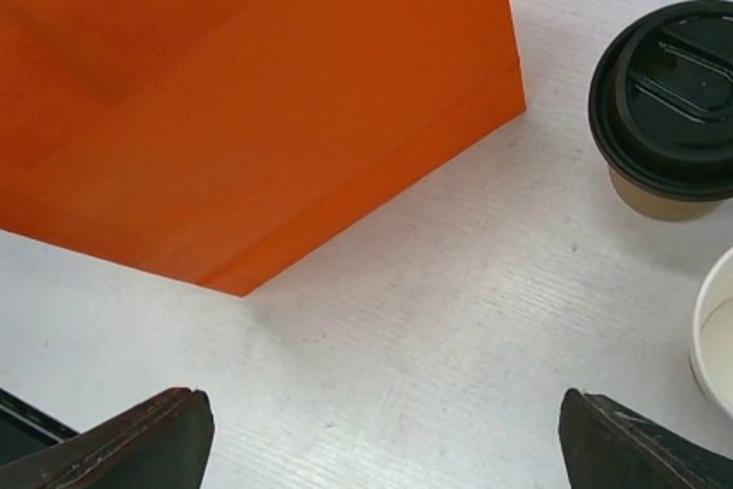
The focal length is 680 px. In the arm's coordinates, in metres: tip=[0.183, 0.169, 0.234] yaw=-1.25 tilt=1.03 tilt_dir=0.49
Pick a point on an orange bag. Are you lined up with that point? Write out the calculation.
Orange bag: at (245, 55)
Spot straight below the gripper: (491, 378)
Error right in the picture ≈ -0.058 m
Error up in the picture ≈ 0.105 m
Picture right, in the arm's axes = (cos(yaw), sin(yaw)) = (cos(-1.25), sin(-1.25)) = (0.315, -0.949)
Picture up, in the arm's axes = (-sin(yaw), cos(yaw)) = (0.949, 0.315)
Move = error right × picture right + error up × picture up = -0.058 × (0.315, -0.949) + 0.105 × (0.949, 0.315) = (0.081, 0.088) m
New position = tip + move = (0.183, 0.169) + (0.081, 0.088) = (0.264, 0.257) m
Length of the move = √(0.081² + 0.088²) = 0.120 m
Lined up (within 0.02 m)? 0.120 ≥ 0.02, so no
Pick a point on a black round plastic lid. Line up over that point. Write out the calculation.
Black round plastic lid: at (704, 90)
Spot straight below the gripper: (491, 378)
Error right in the picture ≈ 0.099 m
Error up in the picture ≈ 0.115 m
Picture right, in the arm's axes = (cos(yaw), sin(yaw)) = (cos(-1.25), sin(-1.25)) = (0.315, -0.949)
Picture up, in the arm's axes = (-sin(yaw), cos(yaw)) = (0.949, 0.315)
Move = error right × picture right + error up × picture up = 0.099 × (0.315, -0.949) + 0.115 × (0.949, 0.315) = (0.140, -0.058) m
New position = tip + move = (0.183, 0.169) + (0.140, -0.058) = (0.323, 0.111) m
Length of the move = √(0.140² + (-0.058)²) = 0.152 m
Lined up already (within 0.02 m)? 0.152 ≥ 0.02, so no
